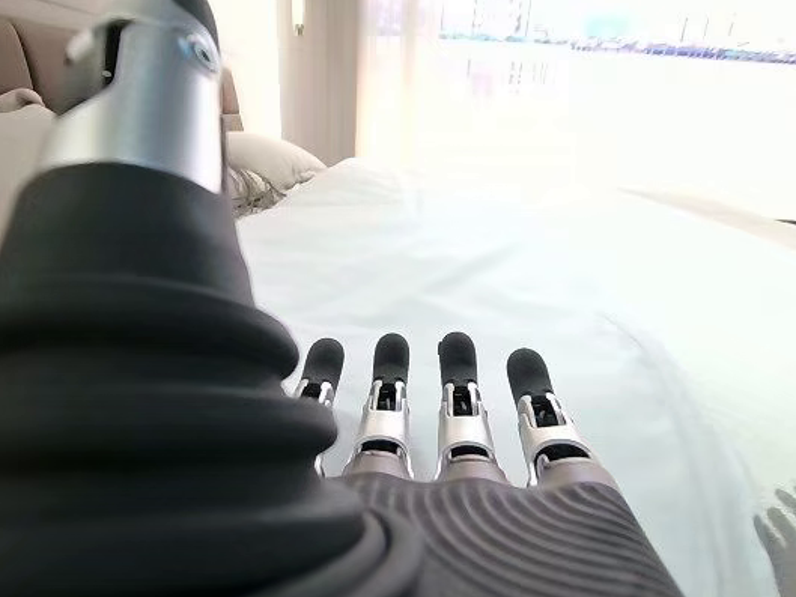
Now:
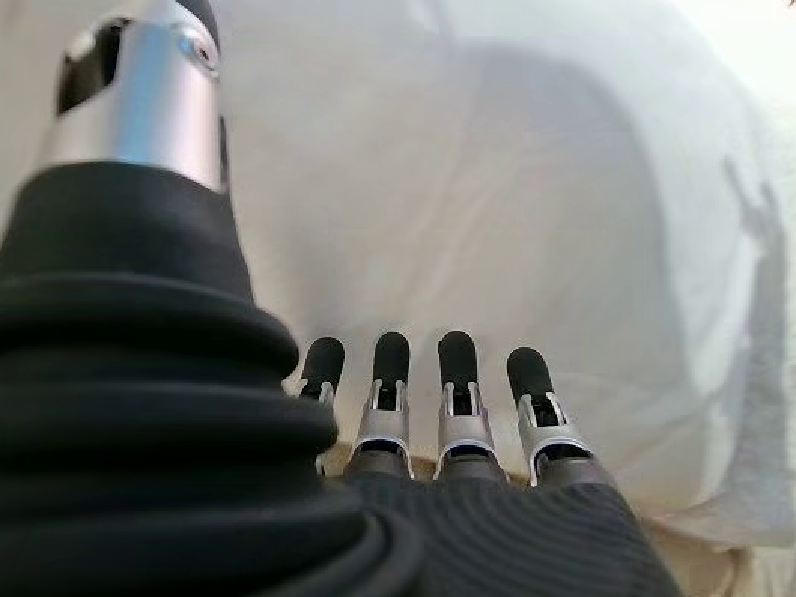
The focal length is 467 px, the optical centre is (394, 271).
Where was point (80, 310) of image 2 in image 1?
on the gripper
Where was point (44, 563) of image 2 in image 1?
on the gripper
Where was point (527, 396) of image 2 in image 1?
on the gripper
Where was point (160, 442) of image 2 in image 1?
on the gripper
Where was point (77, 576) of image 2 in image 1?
on the gripper
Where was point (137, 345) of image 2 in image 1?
on the gripper
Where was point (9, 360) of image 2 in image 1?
on the gripper
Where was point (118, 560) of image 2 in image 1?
on the gripper
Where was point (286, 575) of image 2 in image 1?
on the gripper
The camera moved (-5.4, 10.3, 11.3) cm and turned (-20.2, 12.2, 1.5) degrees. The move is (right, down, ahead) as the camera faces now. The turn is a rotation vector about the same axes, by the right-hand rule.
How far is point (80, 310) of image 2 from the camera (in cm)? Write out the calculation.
In image 1: it moves with the camera, so can't triangulate
Estimated depth: about 4.8 cm
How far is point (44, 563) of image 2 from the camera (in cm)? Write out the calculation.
In image 1: it moves with the camera, so can't triangulate
Estimated depth: about 4.3 cm
